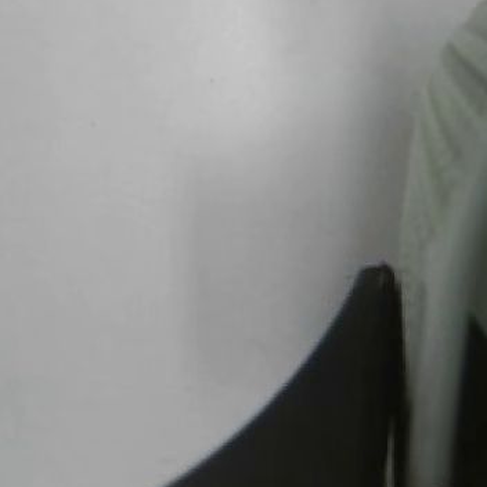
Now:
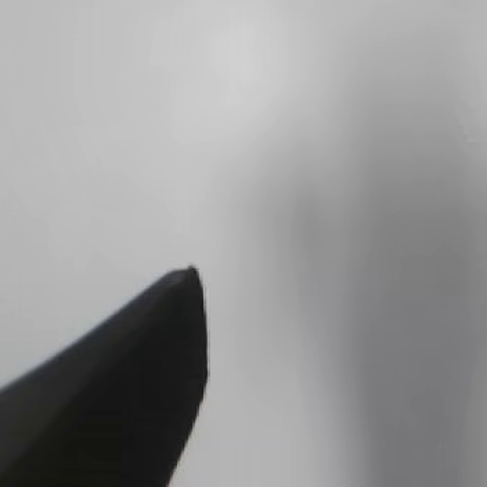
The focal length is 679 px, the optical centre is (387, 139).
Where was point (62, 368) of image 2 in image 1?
on the gripper
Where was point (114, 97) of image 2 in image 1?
out of view
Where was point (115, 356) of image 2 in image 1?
on the gripper
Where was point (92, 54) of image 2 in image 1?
out of view
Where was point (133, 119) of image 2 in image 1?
out of view
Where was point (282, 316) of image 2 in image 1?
out of view
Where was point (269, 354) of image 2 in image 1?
out of view
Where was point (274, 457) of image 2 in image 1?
out of view
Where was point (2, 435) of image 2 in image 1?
on the gripper
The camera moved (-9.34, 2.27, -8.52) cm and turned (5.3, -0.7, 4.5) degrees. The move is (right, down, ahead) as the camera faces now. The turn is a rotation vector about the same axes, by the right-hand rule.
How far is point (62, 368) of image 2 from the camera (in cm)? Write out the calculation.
Same point in image 1: it moves with the camera, so can't triangulate
Depth ≈ 8.5 cm
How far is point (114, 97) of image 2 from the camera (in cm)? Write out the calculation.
Same point in image 1: out of view, so can't triangulate
Depth ≈ 27.6 cm
